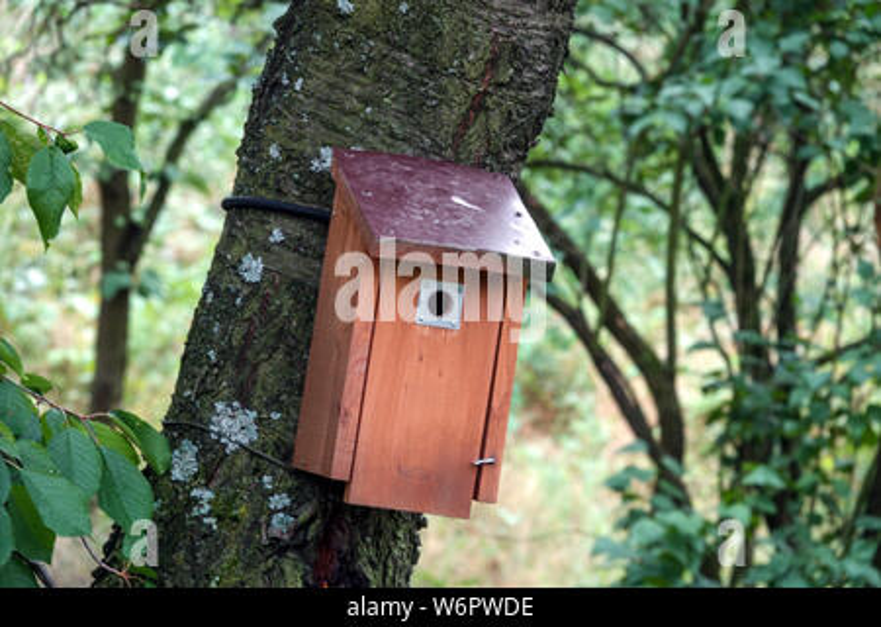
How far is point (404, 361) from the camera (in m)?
2.179
